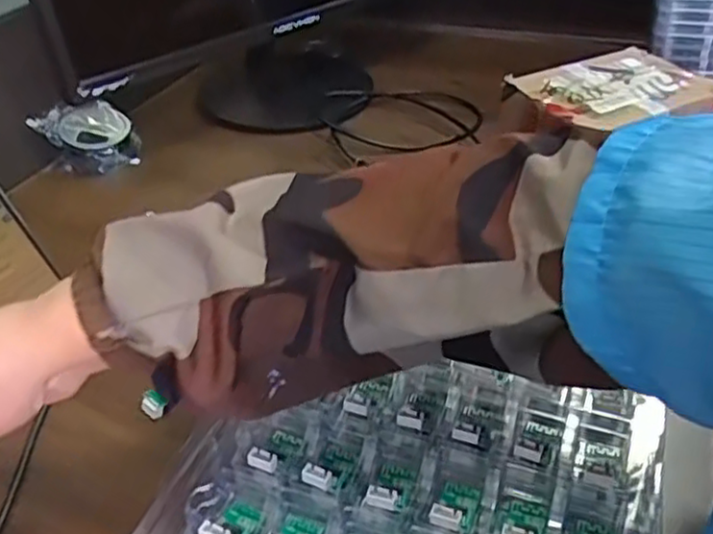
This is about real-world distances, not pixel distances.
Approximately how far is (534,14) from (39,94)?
78.7cm

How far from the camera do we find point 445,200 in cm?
27.7

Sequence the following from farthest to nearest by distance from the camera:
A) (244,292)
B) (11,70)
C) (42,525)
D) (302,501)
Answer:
(11,70), (42,525), (302,501), (244,292)

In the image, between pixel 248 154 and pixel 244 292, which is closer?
pixel 244 292

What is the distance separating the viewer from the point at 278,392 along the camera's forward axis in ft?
1.111

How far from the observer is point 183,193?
64.2 centimetres

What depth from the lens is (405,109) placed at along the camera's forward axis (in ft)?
2.364

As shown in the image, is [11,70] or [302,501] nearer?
[302,501]

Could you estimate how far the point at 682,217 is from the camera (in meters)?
0.223

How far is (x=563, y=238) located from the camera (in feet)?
0.857

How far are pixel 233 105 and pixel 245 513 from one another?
0.506 m

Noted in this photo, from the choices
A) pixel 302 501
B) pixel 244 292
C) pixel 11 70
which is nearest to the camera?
pixel 244 292

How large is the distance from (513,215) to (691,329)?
0.267 ft

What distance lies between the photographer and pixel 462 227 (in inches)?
10.82

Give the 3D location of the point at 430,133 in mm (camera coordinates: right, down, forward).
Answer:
(74, -132, 690)

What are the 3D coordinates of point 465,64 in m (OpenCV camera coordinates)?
(0.137, -0.253, 0.875)

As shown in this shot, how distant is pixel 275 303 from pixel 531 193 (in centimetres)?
11.2

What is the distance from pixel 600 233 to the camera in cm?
24.9

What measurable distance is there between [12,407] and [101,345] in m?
0.047

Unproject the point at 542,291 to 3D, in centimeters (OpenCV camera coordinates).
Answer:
(7.1, 0.9, 26.5)

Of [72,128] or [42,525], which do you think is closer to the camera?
[42,525]

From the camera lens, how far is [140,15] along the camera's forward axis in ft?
5.396

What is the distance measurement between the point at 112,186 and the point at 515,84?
37.0 centimetres
